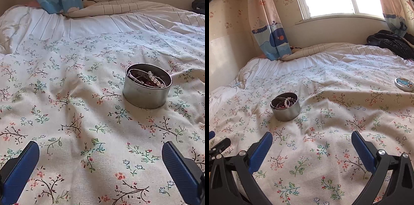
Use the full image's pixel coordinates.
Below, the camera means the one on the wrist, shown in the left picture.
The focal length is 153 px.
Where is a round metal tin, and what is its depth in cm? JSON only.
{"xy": [148, 90], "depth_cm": 26.5}
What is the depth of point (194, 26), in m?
0.667
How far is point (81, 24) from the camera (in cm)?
76.3
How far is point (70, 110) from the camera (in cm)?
29.0
